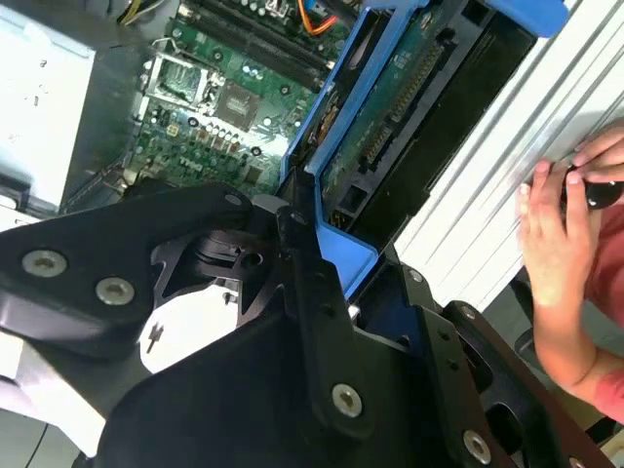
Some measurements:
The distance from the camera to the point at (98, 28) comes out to 312 mm.
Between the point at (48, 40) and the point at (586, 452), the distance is 338 mm.
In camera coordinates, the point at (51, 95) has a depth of 270 mm.
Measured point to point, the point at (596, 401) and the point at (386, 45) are 742 mm apart.
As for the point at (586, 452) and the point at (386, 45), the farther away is the point at (386, 45).
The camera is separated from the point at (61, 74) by 263 mm.
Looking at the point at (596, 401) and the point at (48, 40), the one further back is the point at (596, 401).
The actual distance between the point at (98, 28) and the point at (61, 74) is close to 75 mm.
